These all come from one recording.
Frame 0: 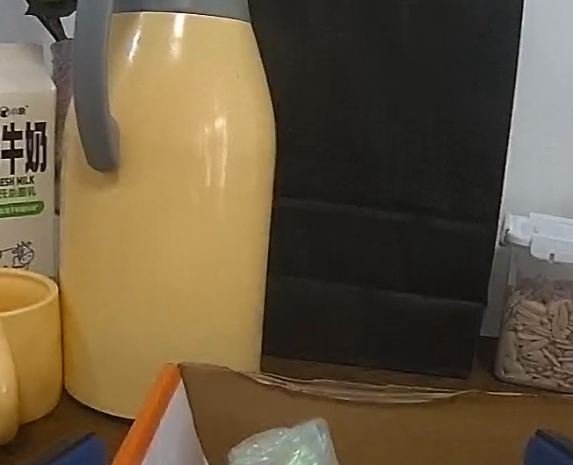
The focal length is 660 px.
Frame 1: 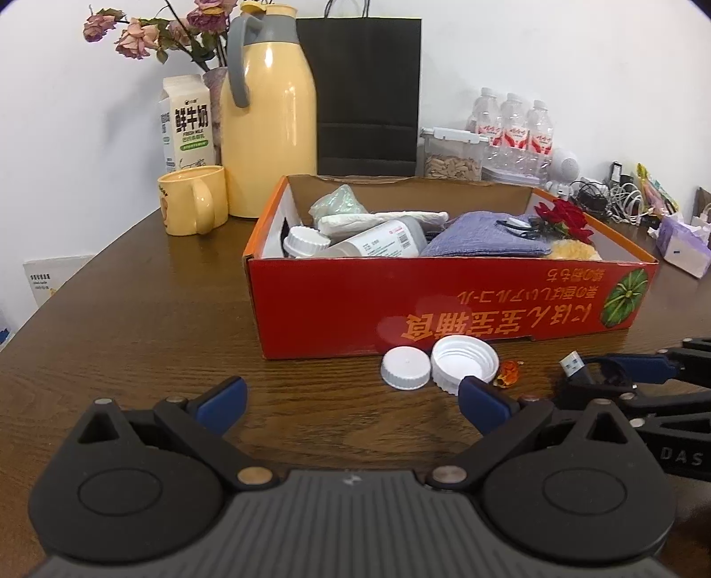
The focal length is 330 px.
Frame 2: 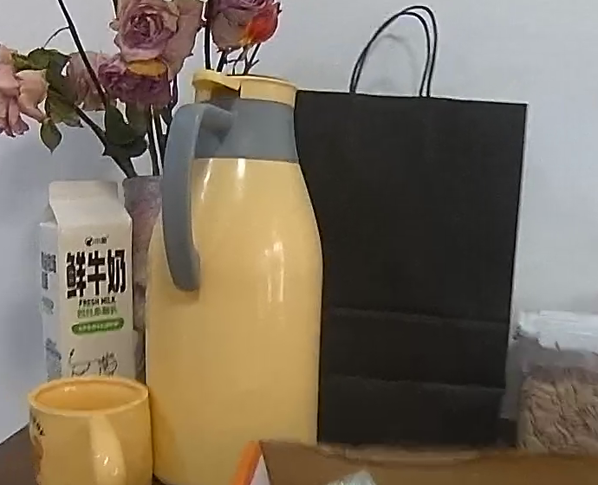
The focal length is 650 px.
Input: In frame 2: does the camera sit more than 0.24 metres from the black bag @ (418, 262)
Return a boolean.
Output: True
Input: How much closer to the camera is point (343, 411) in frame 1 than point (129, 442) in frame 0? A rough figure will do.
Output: 0.07 metres
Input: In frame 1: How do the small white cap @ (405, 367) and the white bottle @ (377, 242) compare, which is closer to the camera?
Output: The small white cap
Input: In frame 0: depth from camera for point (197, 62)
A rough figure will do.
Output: Around 0.37 metres
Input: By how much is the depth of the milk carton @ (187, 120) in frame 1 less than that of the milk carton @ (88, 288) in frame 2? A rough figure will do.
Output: 0.13 metres
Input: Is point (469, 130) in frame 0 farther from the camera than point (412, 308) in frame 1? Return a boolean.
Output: True
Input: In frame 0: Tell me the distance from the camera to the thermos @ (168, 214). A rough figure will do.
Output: Around 0.37 metres
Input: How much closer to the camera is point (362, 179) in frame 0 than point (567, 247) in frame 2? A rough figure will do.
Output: 0.16 metres
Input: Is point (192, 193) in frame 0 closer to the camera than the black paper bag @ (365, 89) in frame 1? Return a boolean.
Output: True
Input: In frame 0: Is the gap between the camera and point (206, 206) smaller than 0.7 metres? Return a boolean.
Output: True
